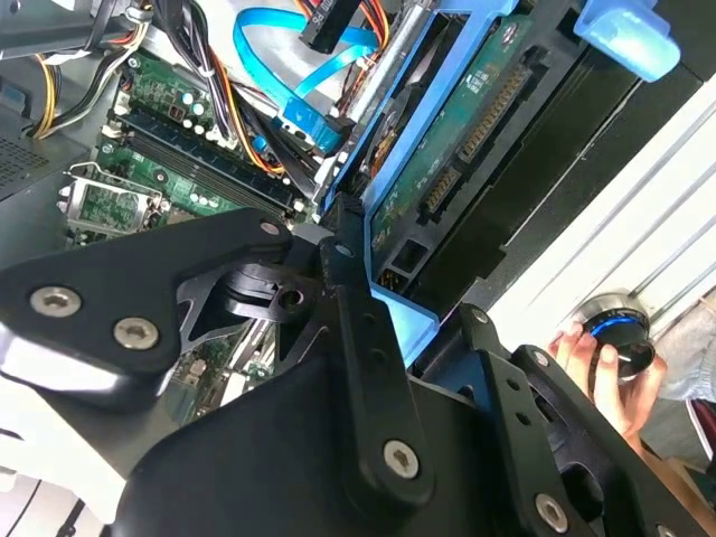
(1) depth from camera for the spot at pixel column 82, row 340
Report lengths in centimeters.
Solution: About 6.1 centimeters.
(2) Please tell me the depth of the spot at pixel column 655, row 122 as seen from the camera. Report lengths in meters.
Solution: 0.172 meters or so.
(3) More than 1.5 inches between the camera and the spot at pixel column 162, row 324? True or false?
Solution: true
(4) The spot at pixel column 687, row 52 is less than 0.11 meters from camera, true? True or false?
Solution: false
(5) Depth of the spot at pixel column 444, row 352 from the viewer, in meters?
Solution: Approximately 0.116 meters.
